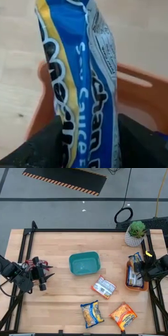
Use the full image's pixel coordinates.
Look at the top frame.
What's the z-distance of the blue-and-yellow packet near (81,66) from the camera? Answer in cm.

Approx. 7.5 centimetres

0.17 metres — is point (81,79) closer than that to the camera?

Yes

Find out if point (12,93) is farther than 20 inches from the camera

No

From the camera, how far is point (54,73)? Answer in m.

Approx. 0.079 metres

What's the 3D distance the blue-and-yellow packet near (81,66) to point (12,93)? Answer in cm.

Approx. 21.4 centimetres

